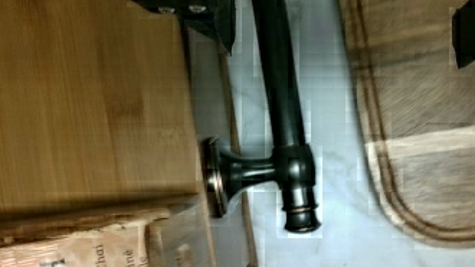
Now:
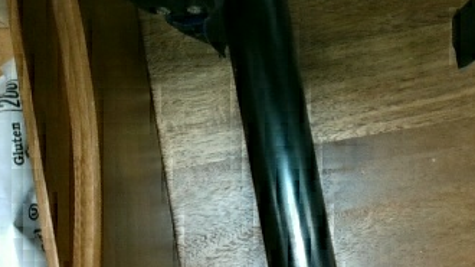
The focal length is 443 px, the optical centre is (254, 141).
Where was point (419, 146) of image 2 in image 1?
out of view
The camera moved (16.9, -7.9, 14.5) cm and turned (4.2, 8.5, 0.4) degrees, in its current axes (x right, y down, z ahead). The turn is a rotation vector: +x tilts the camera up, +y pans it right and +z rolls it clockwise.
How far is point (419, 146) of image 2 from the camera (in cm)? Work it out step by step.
In image 1: out of view, so can't triangulate
Estimated depth ≈ 20.6 cm
